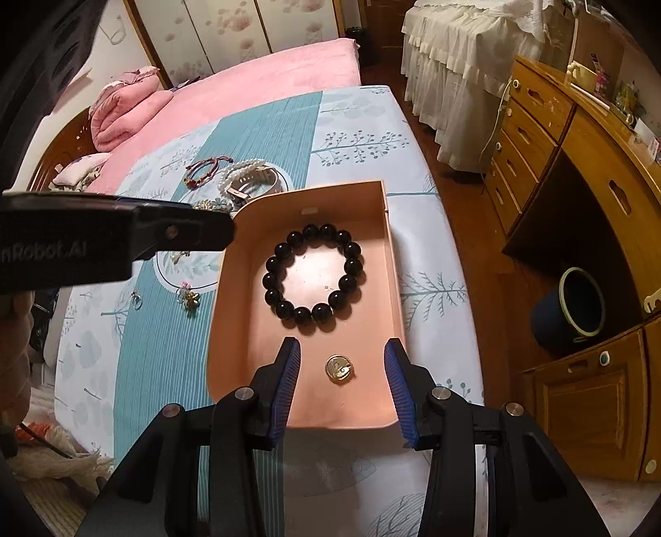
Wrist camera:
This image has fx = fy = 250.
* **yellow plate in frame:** N
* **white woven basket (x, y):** not in this picture
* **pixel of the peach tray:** [393, 264]
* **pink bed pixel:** [256, 83]
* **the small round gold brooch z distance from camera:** 0.175 metres
